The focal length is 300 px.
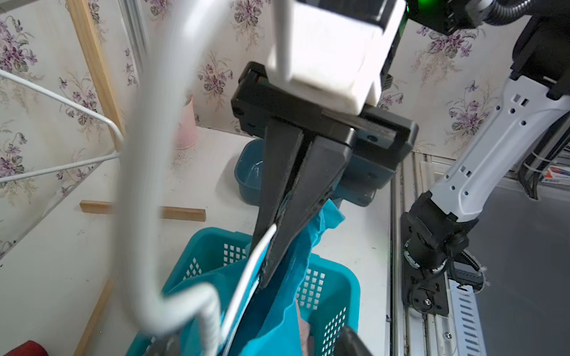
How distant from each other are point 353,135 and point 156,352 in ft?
0.423

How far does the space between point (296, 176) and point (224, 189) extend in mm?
552

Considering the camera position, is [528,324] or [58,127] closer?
[528,324]

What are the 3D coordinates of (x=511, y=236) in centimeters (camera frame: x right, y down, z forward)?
(45.4, 11.1, 65.6)

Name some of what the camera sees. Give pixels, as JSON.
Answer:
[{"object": "white hanger", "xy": [156, 130]}]

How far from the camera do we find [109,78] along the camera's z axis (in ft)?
1.456

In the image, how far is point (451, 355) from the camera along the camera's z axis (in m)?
0.487

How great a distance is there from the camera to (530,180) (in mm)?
744

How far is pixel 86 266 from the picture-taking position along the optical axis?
536 millimetres

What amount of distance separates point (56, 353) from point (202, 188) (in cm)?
37.8

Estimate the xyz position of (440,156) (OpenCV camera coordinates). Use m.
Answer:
(0.402, -0.053, 0.828)

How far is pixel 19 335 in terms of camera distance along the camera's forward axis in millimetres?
446

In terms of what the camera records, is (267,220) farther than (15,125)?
No

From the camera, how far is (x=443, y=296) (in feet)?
1.787

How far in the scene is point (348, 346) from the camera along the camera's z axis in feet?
0.264

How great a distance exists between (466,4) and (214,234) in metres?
0.406

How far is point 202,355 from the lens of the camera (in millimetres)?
95
